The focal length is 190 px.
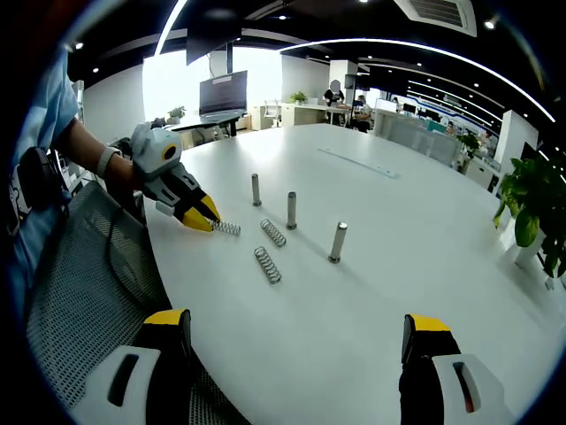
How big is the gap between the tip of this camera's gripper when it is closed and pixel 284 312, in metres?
0.066

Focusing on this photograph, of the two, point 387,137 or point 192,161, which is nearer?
point 192,161

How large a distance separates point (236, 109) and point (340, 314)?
1.041 meters

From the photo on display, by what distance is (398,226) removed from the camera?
0.300 meters

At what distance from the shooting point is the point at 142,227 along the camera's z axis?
287mm

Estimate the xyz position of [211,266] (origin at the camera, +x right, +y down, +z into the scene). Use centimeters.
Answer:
(-10.4, 5.3, 22.7)

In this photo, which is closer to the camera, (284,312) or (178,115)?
(284,312)

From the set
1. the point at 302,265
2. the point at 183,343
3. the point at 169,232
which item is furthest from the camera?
the point at 169,232

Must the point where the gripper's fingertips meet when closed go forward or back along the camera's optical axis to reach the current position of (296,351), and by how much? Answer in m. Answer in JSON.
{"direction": "forward", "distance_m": 0.024}

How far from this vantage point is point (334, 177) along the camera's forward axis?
17.49 inches

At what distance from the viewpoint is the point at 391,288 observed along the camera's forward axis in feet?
0.667

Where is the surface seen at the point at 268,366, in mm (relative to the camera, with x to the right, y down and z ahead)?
(-21, 129, 136)

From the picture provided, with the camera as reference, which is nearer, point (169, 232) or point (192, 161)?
point (169, 232)

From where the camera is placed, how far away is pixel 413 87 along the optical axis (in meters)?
3.598

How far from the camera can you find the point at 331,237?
10.85 inches

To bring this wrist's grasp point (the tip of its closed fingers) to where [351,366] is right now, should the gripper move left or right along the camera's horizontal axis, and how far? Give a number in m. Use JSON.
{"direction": "right", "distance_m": 0.053}

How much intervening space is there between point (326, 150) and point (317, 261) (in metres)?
0.514

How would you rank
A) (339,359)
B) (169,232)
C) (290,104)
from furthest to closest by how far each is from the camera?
(290,104)
(169,232)
(339,359)

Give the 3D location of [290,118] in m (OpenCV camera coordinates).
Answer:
(-0.022, -2.235, 3.461)

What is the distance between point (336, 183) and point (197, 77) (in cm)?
430.0

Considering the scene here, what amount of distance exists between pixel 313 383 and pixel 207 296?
0.148m

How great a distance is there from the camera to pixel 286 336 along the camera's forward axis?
16.2 cm

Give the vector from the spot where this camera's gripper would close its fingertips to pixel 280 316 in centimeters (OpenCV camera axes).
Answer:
(-1.5, 3.3, 5.4)

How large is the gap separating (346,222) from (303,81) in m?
5.328

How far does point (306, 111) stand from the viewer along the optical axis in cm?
344.1

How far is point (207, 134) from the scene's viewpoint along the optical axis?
2394 mm

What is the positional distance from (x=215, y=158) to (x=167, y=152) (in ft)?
1.219
